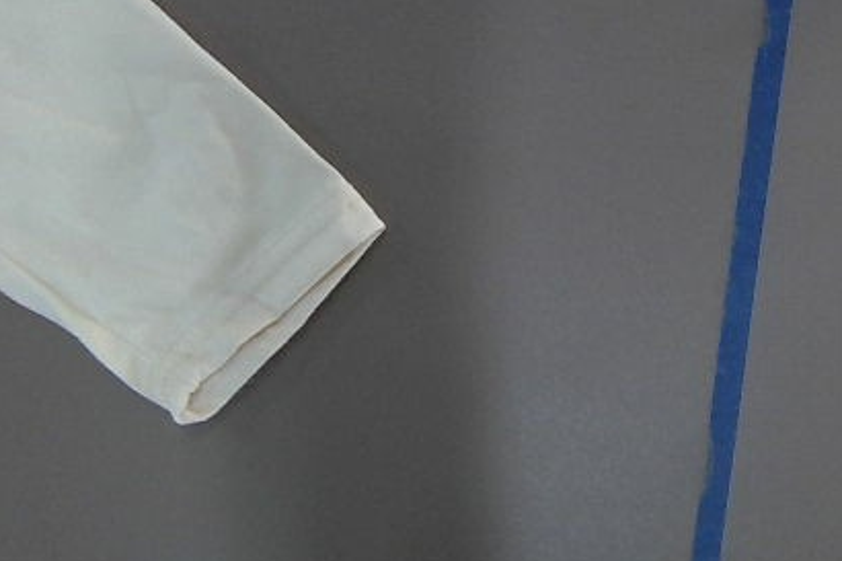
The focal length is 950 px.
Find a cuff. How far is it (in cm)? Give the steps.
Location: (268, 272)
Opposite edges: (164, 406), (365, 205)
Size in pixels = √((365 − 164)² + (406 − 205)²) = 284 px
Actual size ≈ 9.9 cm
Depth = focal length × actual size / size in pixels = 950 × 9.9 / 284 = 33.1 cm
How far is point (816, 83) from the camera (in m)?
0.322
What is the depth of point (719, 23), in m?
0.321
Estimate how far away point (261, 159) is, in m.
0.323
